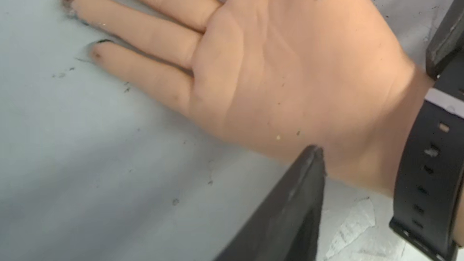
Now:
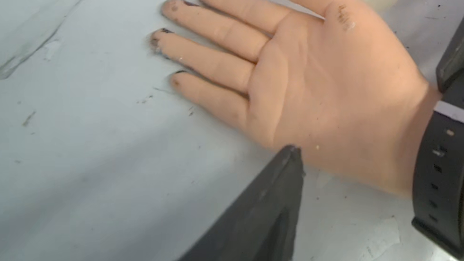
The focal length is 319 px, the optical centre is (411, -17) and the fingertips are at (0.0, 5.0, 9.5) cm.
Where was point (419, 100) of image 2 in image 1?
[404, 85]
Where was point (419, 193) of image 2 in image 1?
[402, 196]
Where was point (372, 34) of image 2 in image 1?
[349, 6]
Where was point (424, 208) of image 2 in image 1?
[407, 212]
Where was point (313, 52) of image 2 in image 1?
[274, 23]
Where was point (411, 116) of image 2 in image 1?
[394, 104]
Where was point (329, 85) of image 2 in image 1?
[294, 64]
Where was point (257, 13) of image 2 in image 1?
out of view
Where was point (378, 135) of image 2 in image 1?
[353, 125]
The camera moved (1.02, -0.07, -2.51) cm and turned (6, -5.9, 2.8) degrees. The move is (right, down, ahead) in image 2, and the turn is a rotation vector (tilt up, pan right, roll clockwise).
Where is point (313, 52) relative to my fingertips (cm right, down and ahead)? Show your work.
In image 1: (274, 23)
Lens distortion: small
With the camera's turn undone = (274, 23) rotated by (-6, 5.9, -2.8) degrees = (312, 61)
Parallax in y = 61 - 52 = 9 px, too small to triangulate
Depth ≈ 17.4 cm
Right of the camera ≈ -5.4 cm
Down from the camera ≈ 3.5 cm
From the fingertips = (right, down, depth) - fingertips = (-5.4, 3.5, 17.4) - (0.0, 5.0, 9.5) = (-5.4, -1.5, 7.9) cm
Would closing now pinch that exact spot? no
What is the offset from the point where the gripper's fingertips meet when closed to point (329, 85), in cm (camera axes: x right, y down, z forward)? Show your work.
In image 1: (294, 64)
Lens distortion: small, but non-square pixels can throw off triangulation
Depth ≈ 16.5 cm
Right of the camera ≈ -4.2 cm
Down from the camera ≈ 5.0 cm
From the fingertips = (right, down, depth) - fingertips = (-4.2, 5.0, 16.5) - (0.0, 5.0, 9.5) = (-4.2, 0.0, 7.0) cm
Would closing now pinch that exact spot? no
